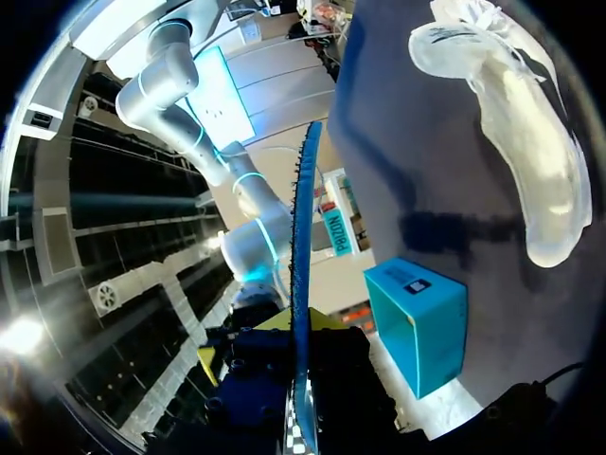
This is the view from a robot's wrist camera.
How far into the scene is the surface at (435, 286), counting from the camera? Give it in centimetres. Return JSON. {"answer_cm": 36}
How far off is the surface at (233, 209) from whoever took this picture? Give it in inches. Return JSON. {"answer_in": 86}
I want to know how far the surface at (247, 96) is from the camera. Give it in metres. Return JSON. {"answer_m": 1.91}
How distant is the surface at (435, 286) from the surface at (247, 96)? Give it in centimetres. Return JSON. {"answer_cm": 250}
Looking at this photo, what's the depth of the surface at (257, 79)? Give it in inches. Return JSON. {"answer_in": 73}
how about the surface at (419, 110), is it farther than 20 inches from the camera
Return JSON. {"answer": false}
